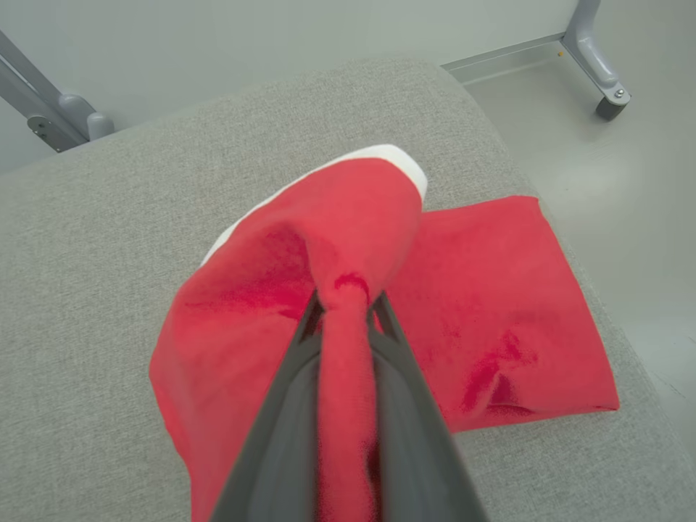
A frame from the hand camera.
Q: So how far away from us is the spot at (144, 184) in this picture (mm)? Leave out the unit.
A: 285
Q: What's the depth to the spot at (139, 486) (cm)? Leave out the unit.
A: 20.4
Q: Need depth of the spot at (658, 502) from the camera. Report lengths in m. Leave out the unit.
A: 0.197
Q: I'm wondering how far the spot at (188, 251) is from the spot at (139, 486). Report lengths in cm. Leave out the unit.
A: 15.3
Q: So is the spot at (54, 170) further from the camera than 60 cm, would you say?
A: No.
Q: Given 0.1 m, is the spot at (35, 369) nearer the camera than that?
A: No.
